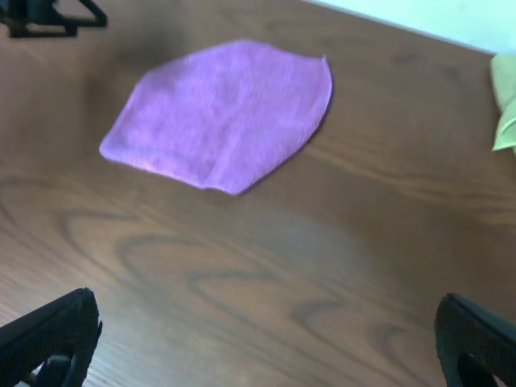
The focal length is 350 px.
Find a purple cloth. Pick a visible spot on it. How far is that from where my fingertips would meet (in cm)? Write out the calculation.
Where the fingertips would meet: at (262, 319), depth ≈ 9.5 cm
Purple cloth: at (225, 111), depth ≈ 54.0 cm
Forward = object depth - fingertip depth = 54.0 - 9.5 = 44.5 cm
Right of the fingertips ≈ -5.9 cm
Down from the fingertips ≈ -15.9 cm
Total distance = √(forward² + right² + down²) = √(44.5² + (-5.9)² + (-15.9)²) = 47.6 cm
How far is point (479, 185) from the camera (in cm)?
49.6
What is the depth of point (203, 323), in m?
0.40
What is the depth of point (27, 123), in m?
0.52
